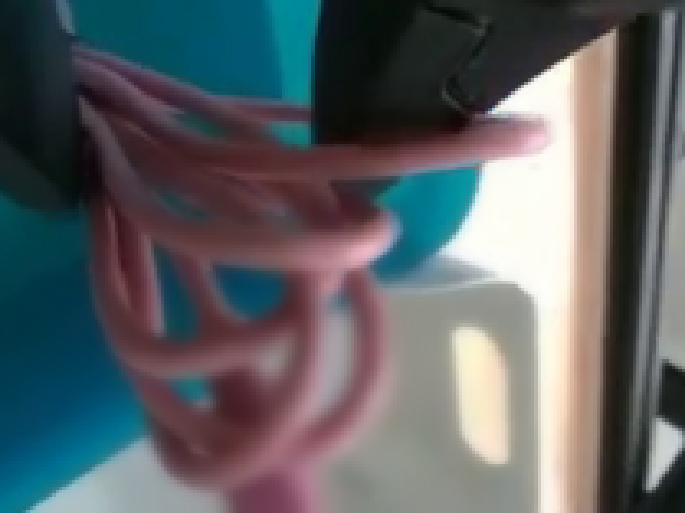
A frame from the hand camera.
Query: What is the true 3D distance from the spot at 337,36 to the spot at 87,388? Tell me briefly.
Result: Around 0.130 m.
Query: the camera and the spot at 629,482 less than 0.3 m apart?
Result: No.
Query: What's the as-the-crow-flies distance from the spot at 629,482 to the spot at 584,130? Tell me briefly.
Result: Best guess: 0.229 m.
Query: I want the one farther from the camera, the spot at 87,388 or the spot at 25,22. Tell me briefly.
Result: Looks like the spot at 87,388.
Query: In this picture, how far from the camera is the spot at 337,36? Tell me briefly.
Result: It's about 0.082 m away.
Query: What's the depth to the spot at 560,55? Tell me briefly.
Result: It's roughly 0.069 m from the lens.
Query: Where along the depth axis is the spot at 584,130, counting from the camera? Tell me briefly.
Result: It's 0.362 m away.
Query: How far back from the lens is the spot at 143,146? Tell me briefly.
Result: Roughly 0.102 m.
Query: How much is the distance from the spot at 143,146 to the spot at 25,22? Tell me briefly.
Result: It's about 0.020 m.
